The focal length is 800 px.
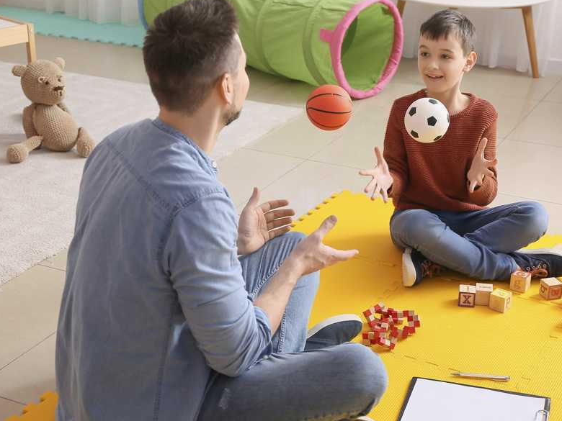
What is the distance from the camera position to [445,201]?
2381 mm

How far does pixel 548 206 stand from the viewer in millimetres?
2848

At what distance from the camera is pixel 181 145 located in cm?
128

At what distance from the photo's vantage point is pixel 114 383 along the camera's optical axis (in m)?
1.31

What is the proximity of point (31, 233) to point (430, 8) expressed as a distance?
10.4ft

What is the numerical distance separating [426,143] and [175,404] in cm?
129

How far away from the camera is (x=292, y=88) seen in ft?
14.0

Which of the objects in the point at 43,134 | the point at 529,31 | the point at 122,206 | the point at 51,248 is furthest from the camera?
the point at 529,31

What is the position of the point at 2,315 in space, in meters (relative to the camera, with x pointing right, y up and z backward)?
(-0.74, -0.28, -2.13)

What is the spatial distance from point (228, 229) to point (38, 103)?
7.60 ft

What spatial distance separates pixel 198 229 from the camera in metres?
1.23

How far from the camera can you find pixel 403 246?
2.38 m

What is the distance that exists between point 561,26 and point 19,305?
3.59 meters

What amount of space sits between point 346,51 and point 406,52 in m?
0.62

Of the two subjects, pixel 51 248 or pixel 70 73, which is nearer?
pixel 51 248

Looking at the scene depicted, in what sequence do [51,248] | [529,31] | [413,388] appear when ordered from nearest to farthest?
[413,388] → [51,248] → [529,31]

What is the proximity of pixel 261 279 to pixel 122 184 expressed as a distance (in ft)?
1.96

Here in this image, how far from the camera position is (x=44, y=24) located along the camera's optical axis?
18.5 ft

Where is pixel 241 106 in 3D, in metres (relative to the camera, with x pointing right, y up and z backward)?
(-0.07, 0.18, -1.38)

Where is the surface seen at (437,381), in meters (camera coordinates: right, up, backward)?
(0.36, -0.39, -1.82)

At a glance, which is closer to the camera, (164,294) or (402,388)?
(164,294)

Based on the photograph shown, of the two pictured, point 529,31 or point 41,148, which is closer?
point 41,148

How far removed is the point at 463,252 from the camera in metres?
2.24
